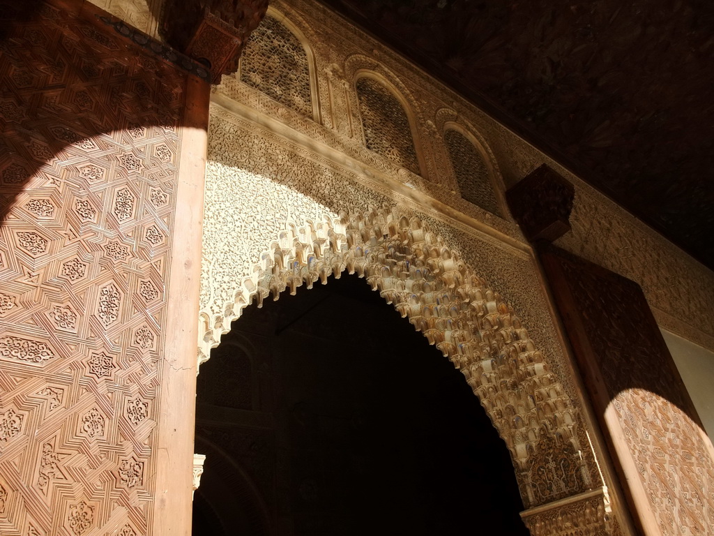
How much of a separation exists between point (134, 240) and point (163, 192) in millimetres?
265

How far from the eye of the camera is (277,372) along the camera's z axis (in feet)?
19.1

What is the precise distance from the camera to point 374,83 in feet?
14.1

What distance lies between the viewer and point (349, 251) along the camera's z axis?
338cm

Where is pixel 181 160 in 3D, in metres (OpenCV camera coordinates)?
(-0.68, -0.42, 2.40)

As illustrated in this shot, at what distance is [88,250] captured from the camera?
6.38ft

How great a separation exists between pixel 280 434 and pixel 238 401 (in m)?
0.49

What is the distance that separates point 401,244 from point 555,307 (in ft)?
4.41

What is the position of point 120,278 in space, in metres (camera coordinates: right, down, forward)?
(-0.76, 0.03, 1.99)

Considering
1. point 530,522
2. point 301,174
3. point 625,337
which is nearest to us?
point 301,174

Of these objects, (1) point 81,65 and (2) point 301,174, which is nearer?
(1) point 81,65

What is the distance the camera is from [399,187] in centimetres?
367

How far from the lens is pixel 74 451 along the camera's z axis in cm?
164

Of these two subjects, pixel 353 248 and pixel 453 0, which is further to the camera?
pixel 453 0

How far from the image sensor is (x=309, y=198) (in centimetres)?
306

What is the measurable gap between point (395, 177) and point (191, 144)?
150 cm

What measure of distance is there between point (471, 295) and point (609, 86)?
246 centimetres

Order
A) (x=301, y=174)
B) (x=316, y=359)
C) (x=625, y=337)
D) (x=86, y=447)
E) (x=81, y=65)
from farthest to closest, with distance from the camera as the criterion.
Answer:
(x=316, y=359)
(x=625, y=337)
(x=301, y=174)
(x=81, y=65)
(x=86, y=447)

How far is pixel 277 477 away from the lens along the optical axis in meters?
5.23

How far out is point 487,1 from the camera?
4.29 meters

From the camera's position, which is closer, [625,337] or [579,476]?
[579,476]

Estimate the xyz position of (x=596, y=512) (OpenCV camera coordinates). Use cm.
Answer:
(133, 136, 344)

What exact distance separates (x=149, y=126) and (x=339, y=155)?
4.08 ft
